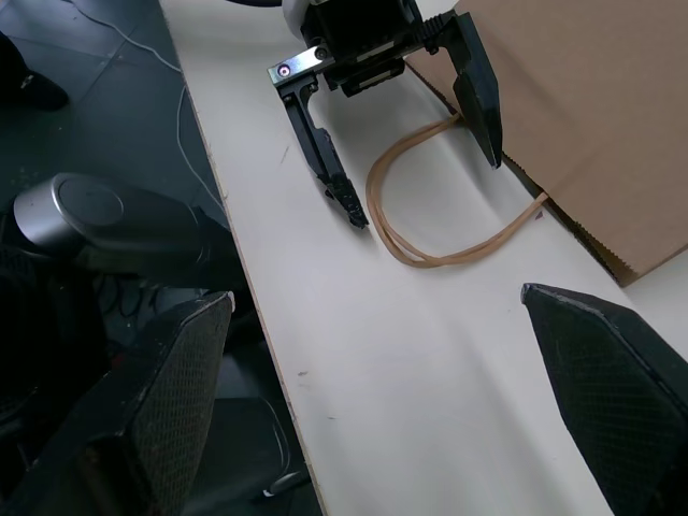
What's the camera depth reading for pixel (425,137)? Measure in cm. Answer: Estimated at 25.5cm.
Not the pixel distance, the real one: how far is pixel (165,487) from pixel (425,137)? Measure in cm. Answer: Roughly 23.3cm.
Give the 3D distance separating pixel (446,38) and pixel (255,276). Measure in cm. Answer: 15.6cm or so.
